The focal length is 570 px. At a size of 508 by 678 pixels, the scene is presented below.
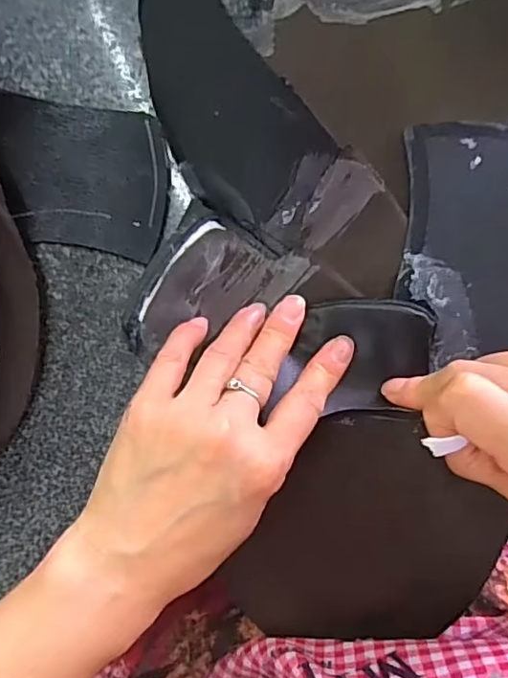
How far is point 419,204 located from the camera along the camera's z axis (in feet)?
0.95

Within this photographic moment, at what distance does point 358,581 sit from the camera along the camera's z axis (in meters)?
0.28

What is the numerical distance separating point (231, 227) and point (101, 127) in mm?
87

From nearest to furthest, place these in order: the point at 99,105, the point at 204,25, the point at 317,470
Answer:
1. the point at 204,25
2. the point at 317,470
3. the point at 99,105

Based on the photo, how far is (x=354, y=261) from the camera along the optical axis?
292mm

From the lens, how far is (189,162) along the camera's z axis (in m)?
0.29

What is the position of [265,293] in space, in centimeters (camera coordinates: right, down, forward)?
(0.6, -2.2, 29.5)

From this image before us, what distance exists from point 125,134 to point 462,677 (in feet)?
0.96

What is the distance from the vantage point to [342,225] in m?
0.29

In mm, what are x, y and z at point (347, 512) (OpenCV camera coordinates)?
(47, 88, 280)

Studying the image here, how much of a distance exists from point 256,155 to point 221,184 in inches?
0.97

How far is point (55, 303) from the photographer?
302 millimetres

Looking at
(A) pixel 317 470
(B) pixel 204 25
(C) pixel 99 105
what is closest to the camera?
(B) pixel 204 25

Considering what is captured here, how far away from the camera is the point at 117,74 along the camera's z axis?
314 millimetres

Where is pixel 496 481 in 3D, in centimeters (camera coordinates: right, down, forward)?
(10.7, 6.3, 24.9)

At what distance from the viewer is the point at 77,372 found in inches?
11.79

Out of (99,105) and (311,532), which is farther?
(99,105)

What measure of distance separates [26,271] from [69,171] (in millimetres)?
59

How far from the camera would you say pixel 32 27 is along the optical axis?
1.041 ft

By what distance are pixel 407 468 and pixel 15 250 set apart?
22.2 cm

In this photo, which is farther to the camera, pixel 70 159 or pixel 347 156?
pixel 70 159

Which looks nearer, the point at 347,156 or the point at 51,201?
the point at 347,156

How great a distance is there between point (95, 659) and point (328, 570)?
0.12m
